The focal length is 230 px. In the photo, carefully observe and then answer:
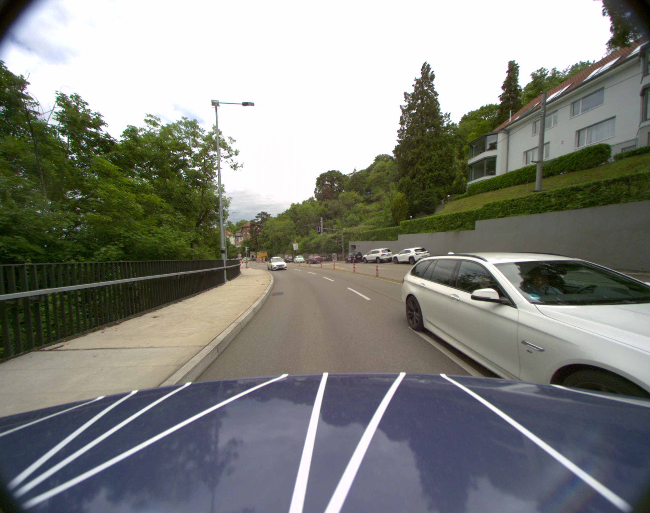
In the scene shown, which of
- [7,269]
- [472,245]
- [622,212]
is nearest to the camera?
[7,269]

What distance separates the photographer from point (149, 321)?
5597 millimetres

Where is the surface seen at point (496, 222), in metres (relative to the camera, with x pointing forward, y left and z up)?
(16.01, -11.96, 2.60)

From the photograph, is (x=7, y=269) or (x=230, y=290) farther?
(x=230, y=290)

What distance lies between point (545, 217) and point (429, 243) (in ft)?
32.9

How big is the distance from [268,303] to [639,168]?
2341 centimetres

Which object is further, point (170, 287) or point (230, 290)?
point (230, 290)

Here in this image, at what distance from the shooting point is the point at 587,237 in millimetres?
11079

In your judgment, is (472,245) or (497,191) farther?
(497,191)

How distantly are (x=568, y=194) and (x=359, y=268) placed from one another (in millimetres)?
14880

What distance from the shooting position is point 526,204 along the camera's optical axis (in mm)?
14569

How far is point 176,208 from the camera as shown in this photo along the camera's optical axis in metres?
12.7

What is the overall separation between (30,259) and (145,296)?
122 inches

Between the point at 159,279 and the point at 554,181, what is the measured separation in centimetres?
2773

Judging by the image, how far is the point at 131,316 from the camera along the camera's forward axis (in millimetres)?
5401

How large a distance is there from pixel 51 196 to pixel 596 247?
81.8 feet

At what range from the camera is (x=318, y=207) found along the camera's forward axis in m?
70.3

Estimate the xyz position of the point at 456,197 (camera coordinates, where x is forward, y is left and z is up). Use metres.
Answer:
(32.12, -18.31, 8.72)

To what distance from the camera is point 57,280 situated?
3815 millimetres

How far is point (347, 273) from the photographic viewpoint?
731 inches

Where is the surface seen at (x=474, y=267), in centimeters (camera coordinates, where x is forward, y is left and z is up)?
(381, -248, -15)

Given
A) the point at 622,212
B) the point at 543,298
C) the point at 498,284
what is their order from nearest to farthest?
the point at 543,298, the point at 498,284, the point at 622,212

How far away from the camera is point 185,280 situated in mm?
7930
